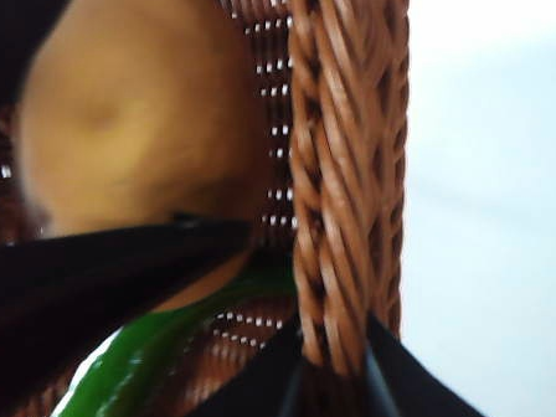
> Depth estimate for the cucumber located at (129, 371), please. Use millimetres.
165 mm
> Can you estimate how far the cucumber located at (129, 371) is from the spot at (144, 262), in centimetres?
5.5 cm
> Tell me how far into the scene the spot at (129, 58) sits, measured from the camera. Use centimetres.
14.6 cm
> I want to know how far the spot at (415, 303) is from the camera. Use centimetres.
32.5 cm
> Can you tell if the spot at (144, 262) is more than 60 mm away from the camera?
yep
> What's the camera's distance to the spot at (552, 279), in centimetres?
27.3 cm
